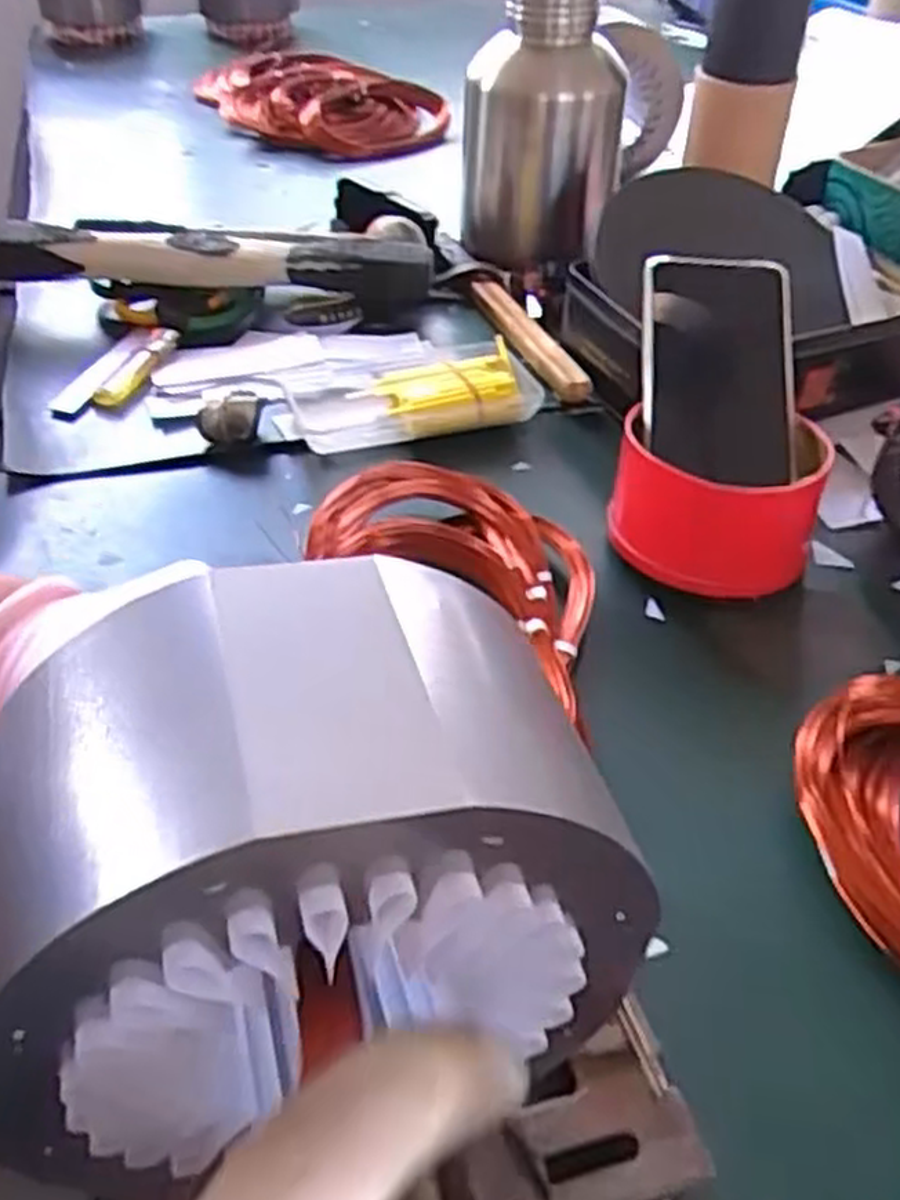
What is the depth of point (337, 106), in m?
1.085
